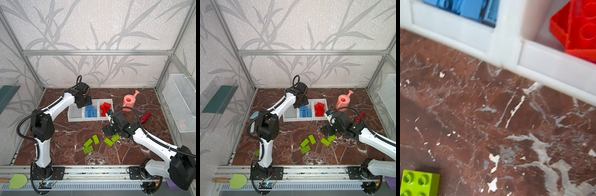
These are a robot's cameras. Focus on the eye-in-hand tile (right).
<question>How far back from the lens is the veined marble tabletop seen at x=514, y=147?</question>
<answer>22.3 cm</answer>
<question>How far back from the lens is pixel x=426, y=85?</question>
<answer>26.2 cm</answer>
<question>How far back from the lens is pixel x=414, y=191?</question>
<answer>20.6 cm</answer>
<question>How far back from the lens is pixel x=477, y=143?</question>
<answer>23.1 cm</answer>
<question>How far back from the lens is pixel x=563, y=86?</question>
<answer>19.9 cm</answer>
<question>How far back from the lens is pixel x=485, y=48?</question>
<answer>22.0 cm</answer>
